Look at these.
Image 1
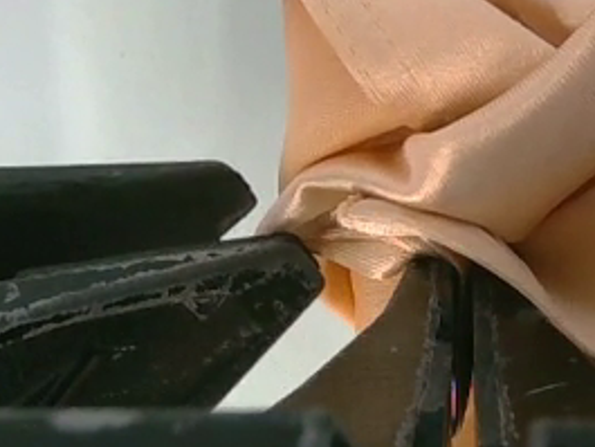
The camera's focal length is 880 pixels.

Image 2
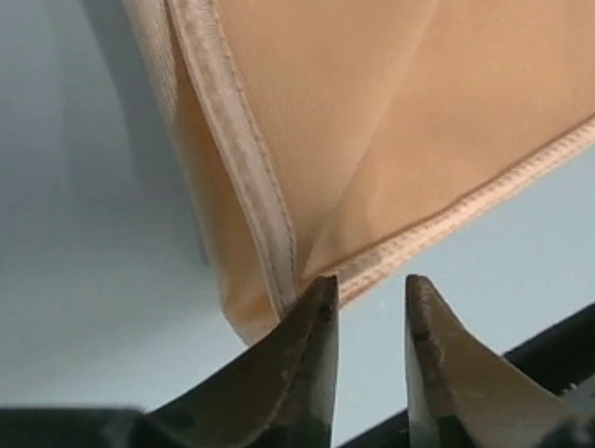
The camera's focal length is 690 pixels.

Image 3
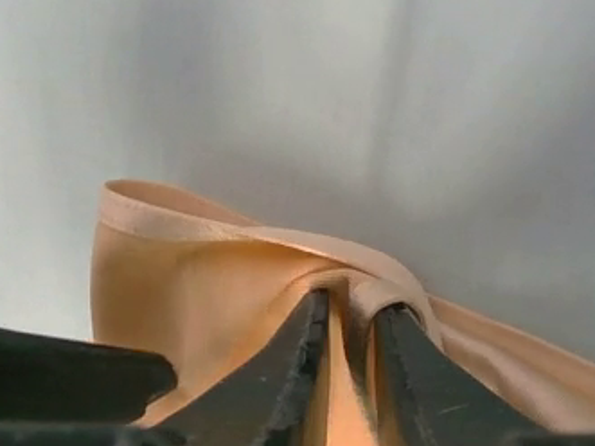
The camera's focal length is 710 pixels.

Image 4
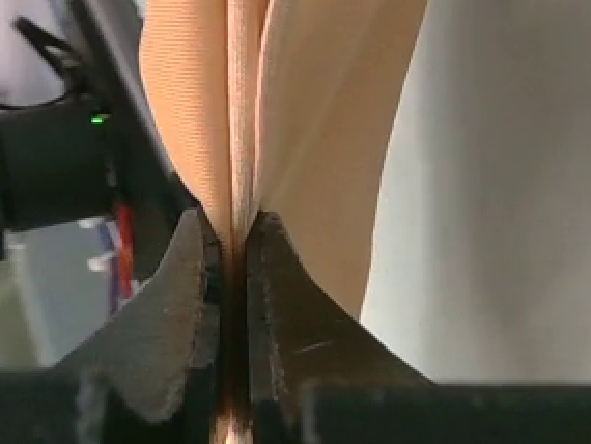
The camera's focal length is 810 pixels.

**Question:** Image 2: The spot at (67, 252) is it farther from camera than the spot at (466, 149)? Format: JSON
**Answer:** {"result": false}

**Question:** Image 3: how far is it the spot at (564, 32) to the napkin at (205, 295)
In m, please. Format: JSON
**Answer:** {"result_m": 0.108}

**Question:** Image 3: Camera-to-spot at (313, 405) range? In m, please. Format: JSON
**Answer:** {"result_m": 0.104}

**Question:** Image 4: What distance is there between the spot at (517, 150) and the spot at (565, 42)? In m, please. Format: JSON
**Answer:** {"result_m": 0.028}

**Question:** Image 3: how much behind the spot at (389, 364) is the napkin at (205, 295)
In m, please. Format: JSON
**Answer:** {"result_m": 0.081}

